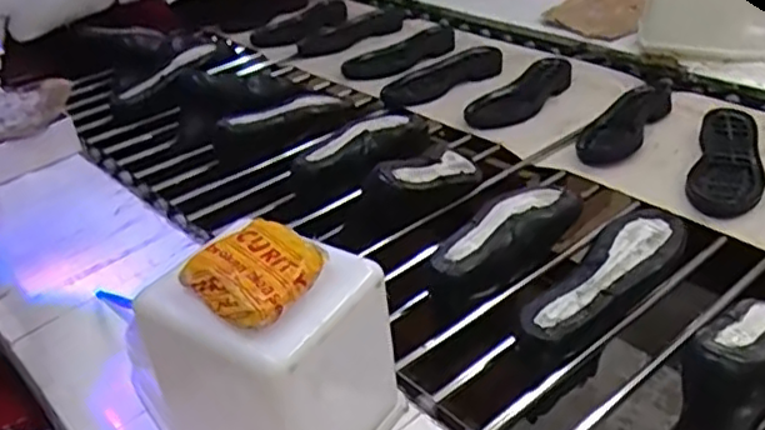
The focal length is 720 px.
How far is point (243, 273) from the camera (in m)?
0.500
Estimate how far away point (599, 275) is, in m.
0.706
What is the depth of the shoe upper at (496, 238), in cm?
83.0
